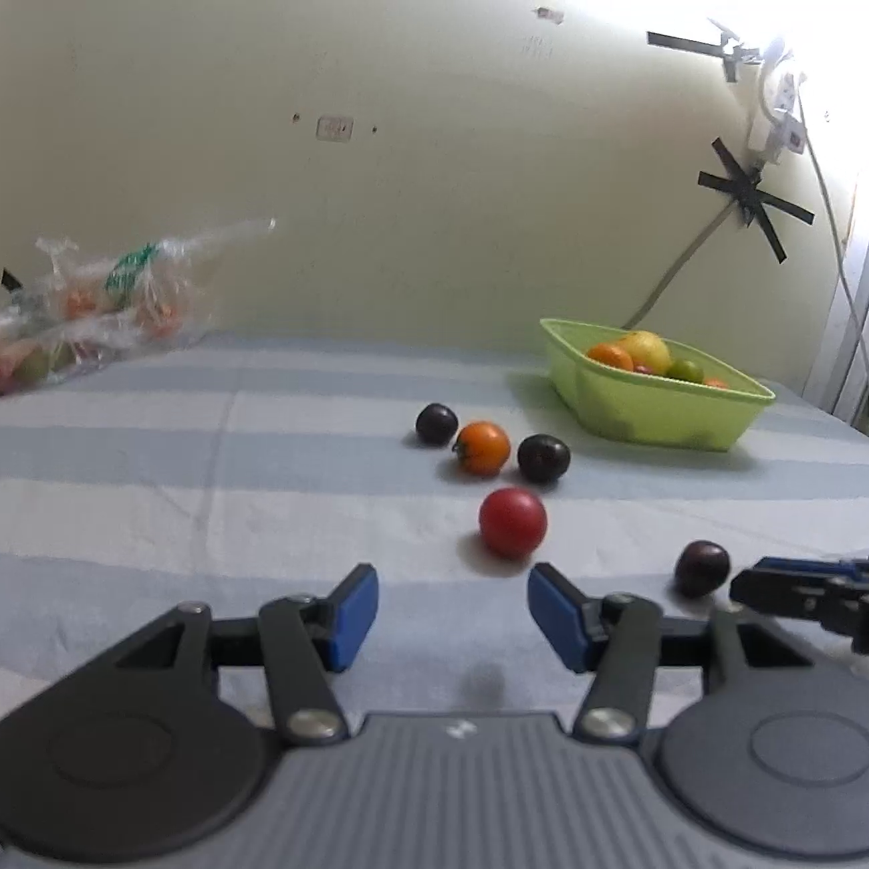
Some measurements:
If this photo were rotated 90 degrees counterclockwise, would the red fruit @ column 510, row 514 be above or below the big yellow fruit @ column 648, row 351? -> below
Sweeping across the image from its right edge, which of the red fruit @ column 510, row 514 or the big yellow fruit @ column 648, row 351 would the gripper draw level with first? -> the big yellow fruit
